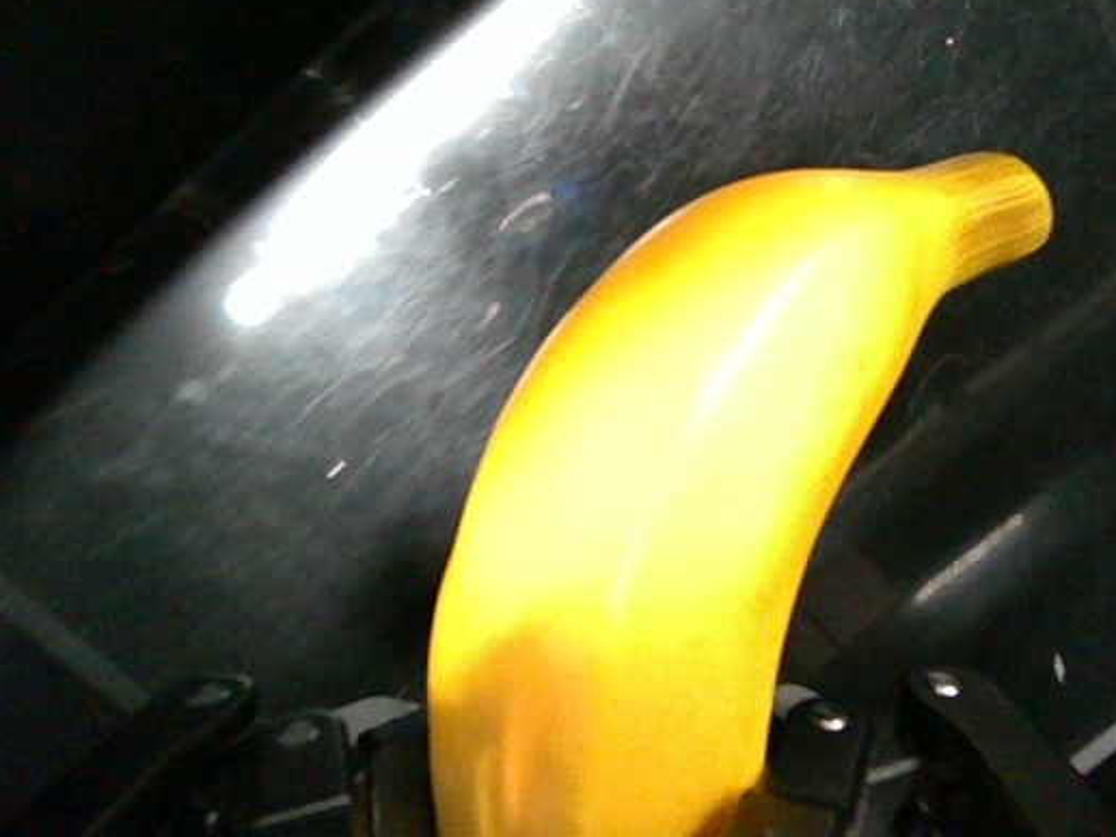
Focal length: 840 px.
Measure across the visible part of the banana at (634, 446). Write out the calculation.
Physical size: about 4.3 cm
Edge pixels: (518, 385), (814, 542)
Size in pixels = sqrt((814 - 518)^2 + (542 - 385)^2) = 335 px
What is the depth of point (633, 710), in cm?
8.8
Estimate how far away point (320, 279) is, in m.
0.15
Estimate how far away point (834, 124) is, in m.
0.16
